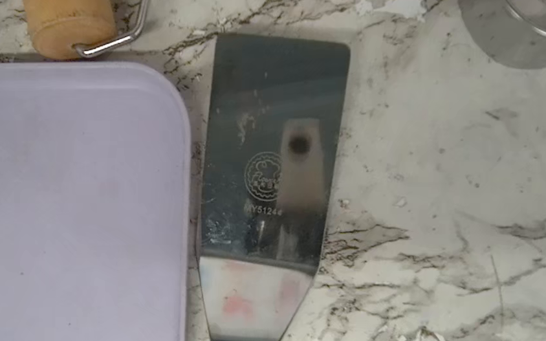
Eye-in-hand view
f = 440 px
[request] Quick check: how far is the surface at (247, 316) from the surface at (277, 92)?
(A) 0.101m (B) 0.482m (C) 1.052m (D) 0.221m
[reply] (A) 0.101m
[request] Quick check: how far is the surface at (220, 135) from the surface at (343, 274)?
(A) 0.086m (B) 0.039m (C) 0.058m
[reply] (A) 0.086m
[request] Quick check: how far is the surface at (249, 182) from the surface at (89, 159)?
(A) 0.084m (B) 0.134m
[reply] (A) 0.084m
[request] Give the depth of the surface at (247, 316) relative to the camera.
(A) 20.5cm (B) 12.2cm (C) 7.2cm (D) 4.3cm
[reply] (A) 20.5cm
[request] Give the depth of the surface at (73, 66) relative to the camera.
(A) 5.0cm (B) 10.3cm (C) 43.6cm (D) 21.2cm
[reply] (D) 21.2cm
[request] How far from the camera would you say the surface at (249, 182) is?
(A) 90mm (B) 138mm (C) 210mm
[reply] (C) 210mm
